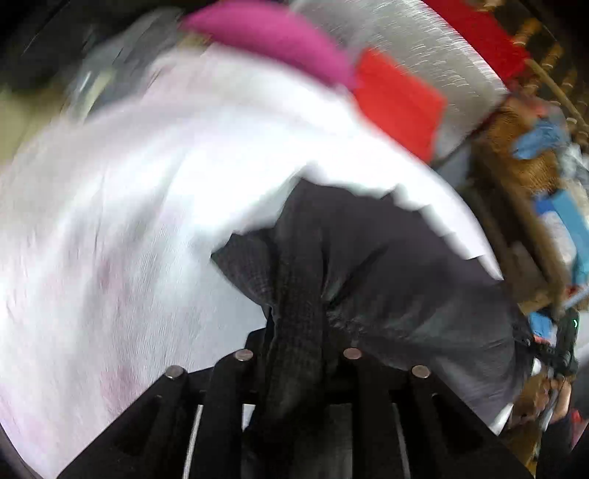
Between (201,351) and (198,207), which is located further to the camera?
(198,207)

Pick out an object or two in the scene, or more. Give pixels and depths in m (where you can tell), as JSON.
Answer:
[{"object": "magenta pillow", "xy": [272, 37]}, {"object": "wicker basket", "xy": [515, 147]}, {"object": "large black jacket", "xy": [405, 280]}, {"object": "red pillow", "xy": [398, 103], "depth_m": 0.562}, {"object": "white-pink bedspread", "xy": [129, 221], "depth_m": 0.135}, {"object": "silver quilted panel", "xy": [423, 48]}]

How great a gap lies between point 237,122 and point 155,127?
11.8 cm

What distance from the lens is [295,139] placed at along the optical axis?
1.016 ft

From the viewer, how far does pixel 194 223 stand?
0.519 ft

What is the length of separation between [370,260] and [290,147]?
20.6 cm

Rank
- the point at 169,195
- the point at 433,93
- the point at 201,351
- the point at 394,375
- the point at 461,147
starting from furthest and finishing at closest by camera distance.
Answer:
the point at 461,147, the point at 433,93, the point at 169,195, the point at 201,351, the point at 394,375

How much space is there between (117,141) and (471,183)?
1298 millimetres

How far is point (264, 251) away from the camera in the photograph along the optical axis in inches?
5.12

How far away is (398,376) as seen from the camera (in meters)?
0.065

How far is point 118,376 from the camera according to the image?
0.087 metres

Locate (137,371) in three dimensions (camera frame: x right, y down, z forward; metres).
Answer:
(-0.090, 0.068, 0.094)

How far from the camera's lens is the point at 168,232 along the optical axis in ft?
0.477

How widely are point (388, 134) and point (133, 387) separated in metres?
0.764

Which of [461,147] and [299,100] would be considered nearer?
[299,100]

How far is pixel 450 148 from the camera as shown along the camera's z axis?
742 mm

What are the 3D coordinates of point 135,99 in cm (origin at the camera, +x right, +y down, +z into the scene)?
(-25.8, -24.9, 23.4)

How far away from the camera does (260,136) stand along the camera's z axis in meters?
0.271
